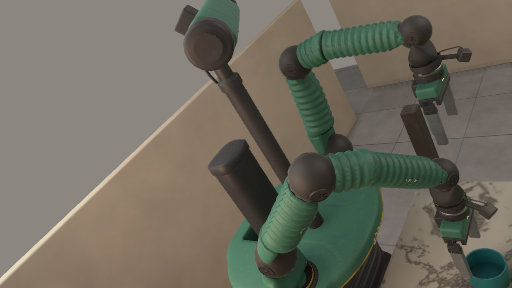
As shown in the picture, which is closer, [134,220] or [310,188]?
[310,188]

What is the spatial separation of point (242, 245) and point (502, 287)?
70.4 cm

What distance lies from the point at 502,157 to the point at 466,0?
1360mm

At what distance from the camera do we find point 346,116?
355.5cm

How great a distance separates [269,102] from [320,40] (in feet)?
6.097

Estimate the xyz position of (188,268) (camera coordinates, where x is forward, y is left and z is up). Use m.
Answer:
(2.221, 0.384, -0.709)

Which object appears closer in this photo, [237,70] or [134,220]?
[134,220]

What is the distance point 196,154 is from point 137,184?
0.416 meters

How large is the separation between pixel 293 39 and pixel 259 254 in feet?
7.942

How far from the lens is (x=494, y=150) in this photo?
2526 millimetres

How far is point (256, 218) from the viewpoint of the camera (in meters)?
1.183

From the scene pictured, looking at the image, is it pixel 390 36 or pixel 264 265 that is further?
pixel 264 265

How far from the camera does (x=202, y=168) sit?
92.12 inches

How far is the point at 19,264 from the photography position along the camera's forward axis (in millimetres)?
1629

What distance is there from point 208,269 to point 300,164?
5.893ft

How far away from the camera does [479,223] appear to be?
1134mm

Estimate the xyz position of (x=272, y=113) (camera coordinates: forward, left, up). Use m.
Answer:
(2.828, -0.120, 0.221)

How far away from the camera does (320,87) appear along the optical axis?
3.569ft

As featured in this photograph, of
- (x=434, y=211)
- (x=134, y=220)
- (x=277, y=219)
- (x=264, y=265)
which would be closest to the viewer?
(x=277, y=219)

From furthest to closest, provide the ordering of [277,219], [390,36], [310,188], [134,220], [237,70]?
[237,70]
[134,220]
[390,36]
[277,219]
[310,188]

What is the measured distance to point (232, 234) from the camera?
8.120 feet

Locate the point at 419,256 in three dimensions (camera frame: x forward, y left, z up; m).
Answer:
(1.147, -0.481, -0.331)

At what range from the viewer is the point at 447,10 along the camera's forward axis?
3.178 meters
